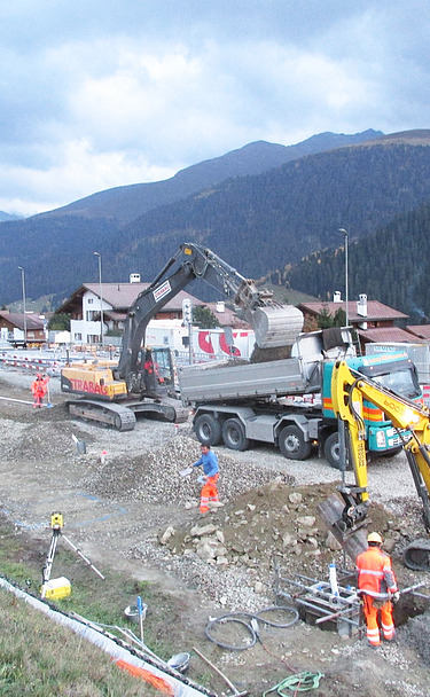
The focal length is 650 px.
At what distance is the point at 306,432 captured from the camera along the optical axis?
1532 cm

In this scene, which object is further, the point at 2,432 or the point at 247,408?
the point at 2,432

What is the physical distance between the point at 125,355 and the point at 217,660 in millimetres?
14757

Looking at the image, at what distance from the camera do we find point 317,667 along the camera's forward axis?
6.88 m

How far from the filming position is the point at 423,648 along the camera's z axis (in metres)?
7.20

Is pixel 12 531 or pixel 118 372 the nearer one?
pixel 12 531

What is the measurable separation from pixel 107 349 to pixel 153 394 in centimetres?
2488

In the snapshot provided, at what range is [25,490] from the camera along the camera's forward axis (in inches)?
553

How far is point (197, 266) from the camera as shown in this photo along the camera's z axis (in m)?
18.1

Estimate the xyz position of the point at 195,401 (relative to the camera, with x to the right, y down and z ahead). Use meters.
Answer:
(-0.54, 1.47, 18.03)

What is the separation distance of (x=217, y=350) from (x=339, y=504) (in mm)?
24335

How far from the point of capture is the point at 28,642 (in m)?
5.74

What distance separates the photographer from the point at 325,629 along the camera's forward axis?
7805 mm

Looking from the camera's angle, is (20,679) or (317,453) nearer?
(20,679)

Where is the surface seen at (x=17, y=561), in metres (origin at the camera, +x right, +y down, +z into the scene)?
(-3.03, 3.27, 10.05)

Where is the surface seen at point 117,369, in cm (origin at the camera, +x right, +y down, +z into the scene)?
(-321, 70, 2155)

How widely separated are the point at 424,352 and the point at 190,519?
1286 centimetres

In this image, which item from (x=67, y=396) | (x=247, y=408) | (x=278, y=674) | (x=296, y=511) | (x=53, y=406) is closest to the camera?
(x=278, y=674)

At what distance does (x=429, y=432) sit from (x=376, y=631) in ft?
9.84

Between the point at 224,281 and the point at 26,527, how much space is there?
26.9 feet

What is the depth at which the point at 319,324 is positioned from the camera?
43.8 meters

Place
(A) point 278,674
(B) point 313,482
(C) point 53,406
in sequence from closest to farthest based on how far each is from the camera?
(A) point 278,674 → (B) point 313,482 → (C) point 53,406

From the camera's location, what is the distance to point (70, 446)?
57.3 feet
